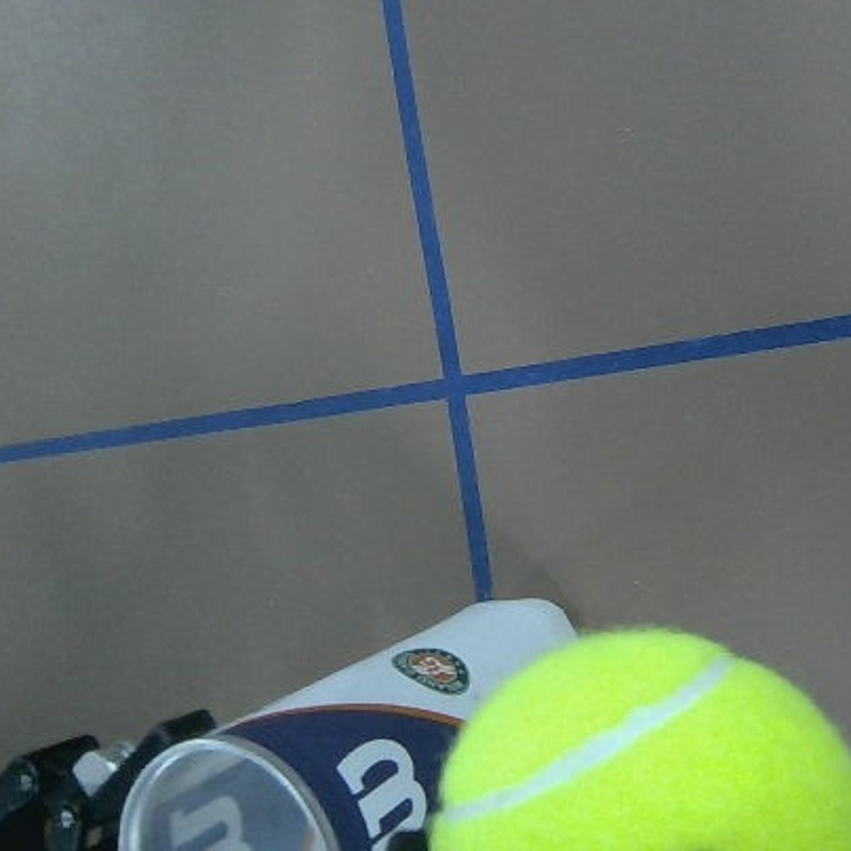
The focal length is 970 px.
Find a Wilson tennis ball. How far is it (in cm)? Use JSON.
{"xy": [639, 740], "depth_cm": 12.6}
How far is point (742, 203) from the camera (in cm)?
43.4
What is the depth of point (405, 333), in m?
0.492
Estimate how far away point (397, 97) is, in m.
0.492
